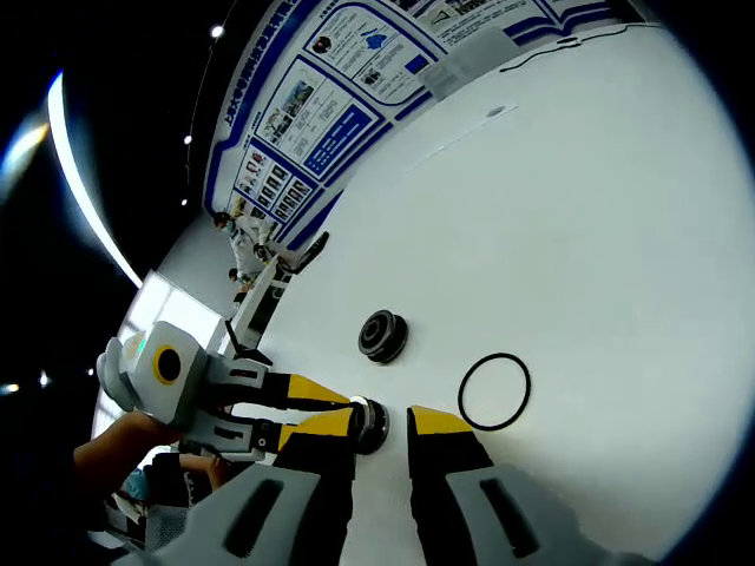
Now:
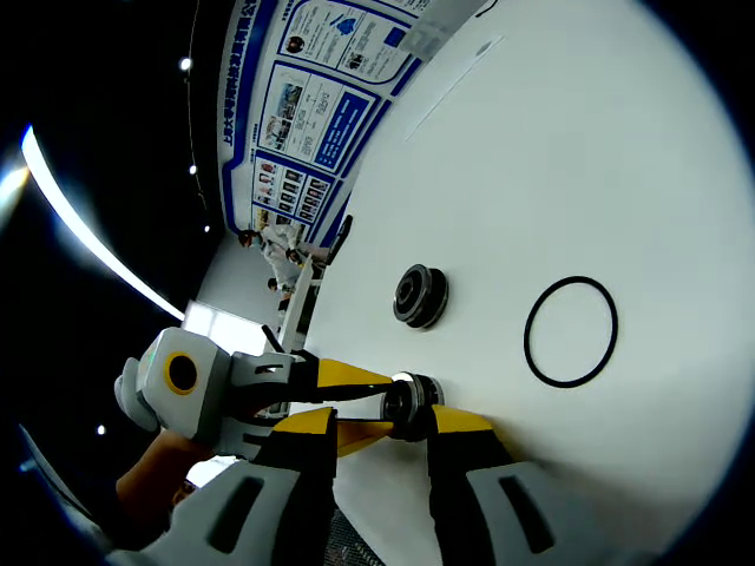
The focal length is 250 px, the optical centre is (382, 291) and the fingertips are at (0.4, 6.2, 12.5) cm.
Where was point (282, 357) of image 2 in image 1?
[256, 365]
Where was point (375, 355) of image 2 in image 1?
[334, 375]
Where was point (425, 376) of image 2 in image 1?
[377, 402]
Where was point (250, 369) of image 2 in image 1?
[226, 370]
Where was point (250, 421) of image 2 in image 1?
[220, 416]
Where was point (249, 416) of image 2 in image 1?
[220, 413]
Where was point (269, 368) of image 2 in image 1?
[243, 372]
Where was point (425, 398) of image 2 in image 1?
[375, 420]
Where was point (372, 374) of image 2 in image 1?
[334, 393]
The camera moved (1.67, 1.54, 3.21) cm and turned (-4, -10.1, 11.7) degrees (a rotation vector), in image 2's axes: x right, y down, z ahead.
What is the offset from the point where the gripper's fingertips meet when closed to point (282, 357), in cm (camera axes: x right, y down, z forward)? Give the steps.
Same point in image 1: (256, 365)
Lens distortion: too large to triangulate
Depth by eye ≈ 16.4 cm
Right of the camera ≈ -7.1 cm
Down from the camera ≈ 4.7 cm
Offset = (right, down, depth) - fingertips = (-7.1, 4.7, 16.4) - (0.4, 6.2, 12.5) = (-7.5, -1.5, 3.9) cm
Would the fingertips close on that exact spot? no
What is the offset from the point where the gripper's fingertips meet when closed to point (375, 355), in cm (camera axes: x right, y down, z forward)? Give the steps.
Same point in image 1: (334, 375)
Lens distortion: too large to triangulate
Depth by eye ≈ 22.8 cm
Right of the camera ≈ -0.6 cm
Down from the camera ≈ 6.0 cm
Offset = (right, down, depth) - fingertips = (-0.6, 6.0, 22.8) - (0.4, 6.2, 12.5) = (-1.0, -0.2, 10.3) cm
Would the fingertips close on that exact spot? no
